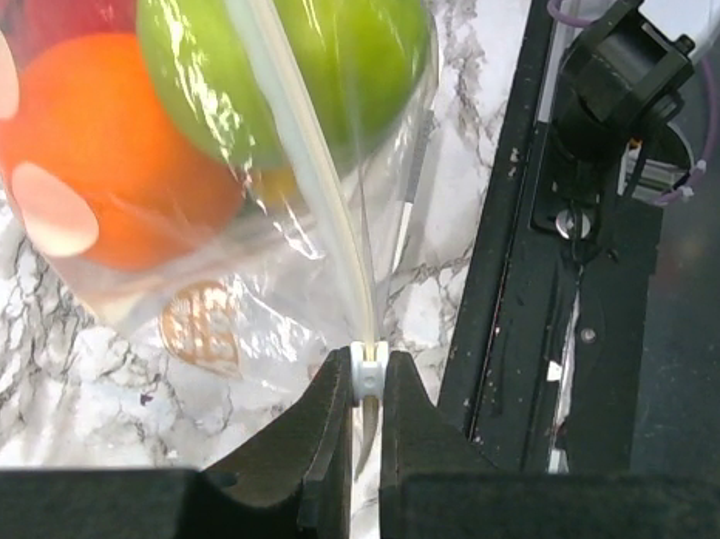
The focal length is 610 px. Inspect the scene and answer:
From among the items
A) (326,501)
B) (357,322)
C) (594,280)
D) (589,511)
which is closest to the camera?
(589,511)

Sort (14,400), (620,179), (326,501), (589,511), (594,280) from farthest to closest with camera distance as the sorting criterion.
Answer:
(620,179), (594,280), (14,400), (326,501), (589,511)

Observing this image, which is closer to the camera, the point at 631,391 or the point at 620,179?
the point at 631,391

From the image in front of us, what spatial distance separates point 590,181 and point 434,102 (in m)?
0.16

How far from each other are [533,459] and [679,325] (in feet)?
0.57

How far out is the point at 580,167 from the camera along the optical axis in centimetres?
52.9

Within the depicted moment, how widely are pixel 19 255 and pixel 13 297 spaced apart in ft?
0.11

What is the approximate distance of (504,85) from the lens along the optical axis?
1.862ft

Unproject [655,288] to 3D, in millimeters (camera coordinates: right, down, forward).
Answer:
(253, 16, 500)

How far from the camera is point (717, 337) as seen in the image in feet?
1.59

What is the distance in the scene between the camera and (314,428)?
95 millimetres

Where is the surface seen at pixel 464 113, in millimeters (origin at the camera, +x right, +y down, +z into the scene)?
(96, -143, 554)

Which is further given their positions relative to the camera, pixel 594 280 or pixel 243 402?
pixel 594 280

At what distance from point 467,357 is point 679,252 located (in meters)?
0.22

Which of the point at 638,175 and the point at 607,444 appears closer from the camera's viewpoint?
the point at 607,444

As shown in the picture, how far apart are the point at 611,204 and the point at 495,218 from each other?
4.15 inches

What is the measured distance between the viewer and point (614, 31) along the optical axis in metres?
0.41

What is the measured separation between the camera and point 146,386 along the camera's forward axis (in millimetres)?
454

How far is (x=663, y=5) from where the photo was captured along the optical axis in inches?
15.55

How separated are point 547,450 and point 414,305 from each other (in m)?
0.15

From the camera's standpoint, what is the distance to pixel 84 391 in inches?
17.77

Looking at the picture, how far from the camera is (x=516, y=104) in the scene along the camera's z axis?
22.09 inches

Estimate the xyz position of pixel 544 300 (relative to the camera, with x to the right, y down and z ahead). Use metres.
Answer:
(0.154, 0.026, 0.494)
